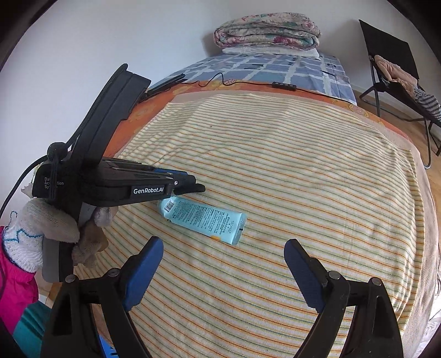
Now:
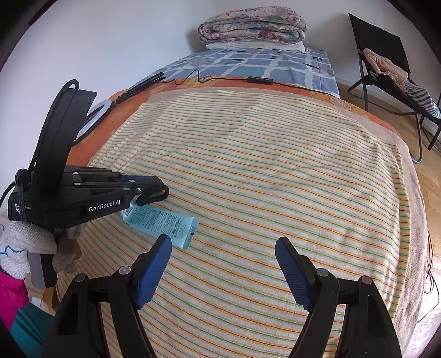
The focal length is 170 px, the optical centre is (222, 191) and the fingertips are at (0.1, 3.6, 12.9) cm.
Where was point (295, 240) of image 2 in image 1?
[333, 234]
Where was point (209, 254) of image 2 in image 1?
[259, 248]
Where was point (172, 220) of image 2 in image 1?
[220, 216]
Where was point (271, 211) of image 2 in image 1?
[313, 208]
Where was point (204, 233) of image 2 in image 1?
[253, 228]
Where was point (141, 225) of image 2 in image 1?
[186, 221]
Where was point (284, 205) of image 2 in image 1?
[324, 202]
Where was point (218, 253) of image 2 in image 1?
[268, 247]
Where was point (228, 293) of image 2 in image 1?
[280, 286]
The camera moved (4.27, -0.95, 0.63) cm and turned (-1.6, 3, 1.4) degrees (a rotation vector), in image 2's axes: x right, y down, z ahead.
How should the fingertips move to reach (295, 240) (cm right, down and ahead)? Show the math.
Match in image 1: (333, 234)
Lens distortion: too large to triangulate
Estimated depth ≈ 14.9 cm
Right of the camera ≈ 7.1 cm
Down from the camera ≈ 4.8 cm
From the fingertips = (right, down, depth) − fingertips = (7.1, 4.8, 14.9) − (0.1, 3.6, 12.9) = (7.0, 1.2, 2.0) cm
If I closed now, would that point be between the fingertips? no
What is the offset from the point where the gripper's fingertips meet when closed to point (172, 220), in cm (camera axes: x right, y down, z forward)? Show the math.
Match in image 1: (220, 216)
Lens distortion: small
Corrected for the turn = (220, 216) rotated by (1.6, -3, -1.4) degrees = (212, 211)
Disparity in x = 212 − 172 = 40 px
Pixels from centre = 212 − 222 = -10 px
Depth = (focal length × move right − pixels from centre × move ahead) ÷ disparity = (170 × 4.27 − (-10) × 0.63) ÷ 40 = (725.9 − (-6.3)) ÷ 40 = 732.2 ÷ 40 = 18.3 cm
Right of the camera ≈ -5.5 cm
Down from the camera ≈ 3.3 cm
From the fingertips = (right, down, depth) − fingertips = (-5.5, 3.3, 18.3) − (0.1, 3.6, 12.9) = (-5.6, -0.3, 5.4) cm
If I closed now, would that point be between the fingertips? no
